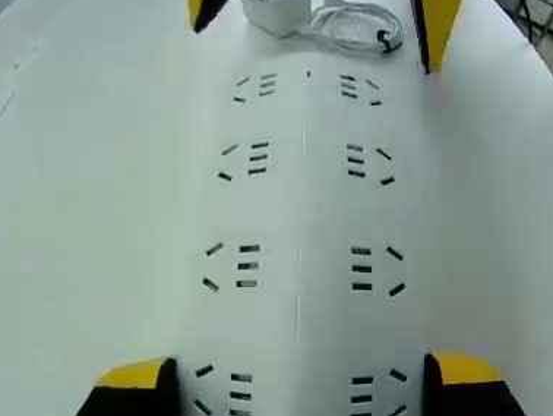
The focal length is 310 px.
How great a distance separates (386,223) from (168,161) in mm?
117

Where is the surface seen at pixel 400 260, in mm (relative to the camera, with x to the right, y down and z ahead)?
(43, 18, 100)

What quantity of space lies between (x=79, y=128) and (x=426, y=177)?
0.739 ft

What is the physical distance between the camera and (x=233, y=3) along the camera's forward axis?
0.791ft

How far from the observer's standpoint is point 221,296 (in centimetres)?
9.6

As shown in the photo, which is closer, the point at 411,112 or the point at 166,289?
the point at 166,289

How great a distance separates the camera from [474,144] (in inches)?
6.13

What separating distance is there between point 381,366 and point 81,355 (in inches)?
5.34

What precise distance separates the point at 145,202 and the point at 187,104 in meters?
0.069

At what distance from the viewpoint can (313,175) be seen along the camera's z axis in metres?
0.117

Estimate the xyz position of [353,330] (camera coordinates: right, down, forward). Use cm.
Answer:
(2.3, 3.7, 8.8)

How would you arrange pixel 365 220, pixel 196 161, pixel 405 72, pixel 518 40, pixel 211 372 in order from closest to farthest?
pixel 211 372, pixel 365 220, pixel 196 161, pixel 405 72, pixel 518 40

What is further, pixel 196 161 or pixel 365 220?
pixel 196 161

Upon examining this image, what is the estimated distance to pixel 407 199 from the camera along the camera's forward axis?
0.116 metres

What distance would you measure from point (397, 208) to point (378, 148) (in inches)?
1.10

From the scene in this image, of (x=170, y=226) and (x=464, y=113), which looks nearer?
(x=170, y=226)

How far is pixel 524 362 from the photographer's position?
0.100 meters

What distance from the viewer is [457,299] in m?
0.119

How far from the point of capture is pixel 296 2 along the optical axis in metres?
0.187

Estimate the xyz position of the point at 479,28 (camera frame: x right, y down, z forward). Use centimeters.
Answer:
(19.7, -18.0, 21.9)

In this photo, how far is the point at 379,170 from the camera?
11.9 cm

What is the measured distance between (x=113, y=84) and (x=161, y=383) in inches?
8.32

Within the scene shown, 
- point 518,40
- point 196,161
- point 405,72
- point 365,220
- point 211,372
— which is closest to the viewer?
point 211,372
